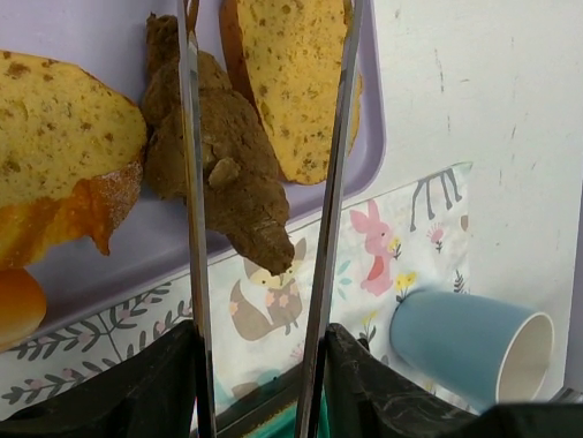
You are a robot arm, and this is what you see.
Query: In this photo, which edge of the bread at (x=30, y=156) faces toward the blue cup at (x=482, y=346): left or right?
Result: right
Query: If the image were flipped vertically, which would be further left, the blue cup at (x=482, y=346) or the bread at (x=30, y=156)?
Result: the bread
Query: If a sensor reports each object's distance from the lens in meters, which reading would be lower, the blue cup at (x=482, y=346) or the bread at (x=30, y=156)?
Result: the bread
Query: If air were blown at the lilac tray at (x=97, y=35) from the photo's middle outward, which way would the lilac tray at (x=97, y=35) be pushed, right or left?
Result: left
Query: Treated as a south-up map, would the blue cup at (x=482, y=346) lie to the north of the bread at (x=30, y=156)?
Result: yes
